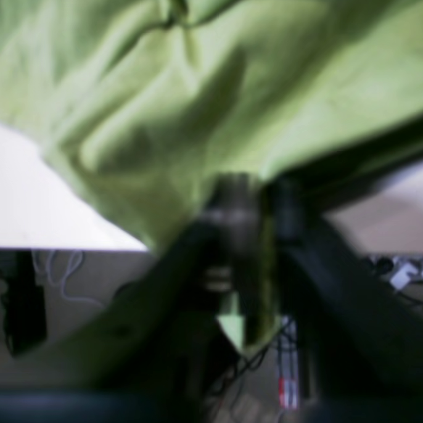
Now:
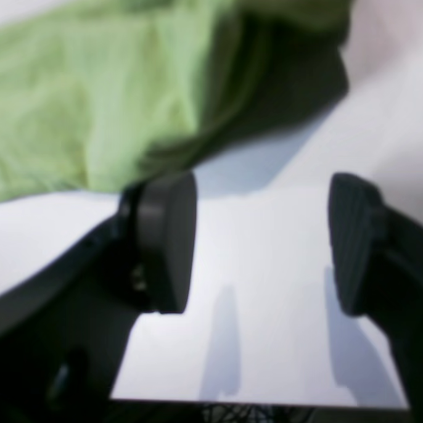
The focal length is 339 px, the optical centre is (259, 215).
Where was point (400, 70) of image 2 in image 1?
out of view
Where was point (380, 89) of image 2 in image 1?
out of view
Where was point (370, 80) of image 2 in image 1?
out of view
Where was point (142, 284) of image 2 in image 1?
on the gripper
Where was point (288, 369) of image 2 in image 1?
out of view
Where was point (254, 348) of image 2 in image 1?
out of view
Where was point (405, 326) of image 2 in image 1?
on the gripper
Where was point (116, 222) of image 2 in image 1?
on the gripper
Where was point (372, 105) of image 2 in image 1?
out of view
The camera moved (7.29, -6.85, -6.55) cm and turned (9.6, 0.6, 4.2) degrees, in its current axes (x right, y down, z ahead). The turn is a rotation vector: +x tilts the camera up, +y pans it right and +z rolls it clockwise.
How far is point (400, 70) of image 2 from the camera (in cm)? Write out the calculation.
Same point in image 1: out of view, so can't triangulate
Estimated depth ≈ 17.0 cm
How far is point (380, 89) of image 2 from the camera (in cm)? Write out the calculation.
Same point in image 1: out of view, so can't triangulate
Estimated depth ≈ 17.3 cm
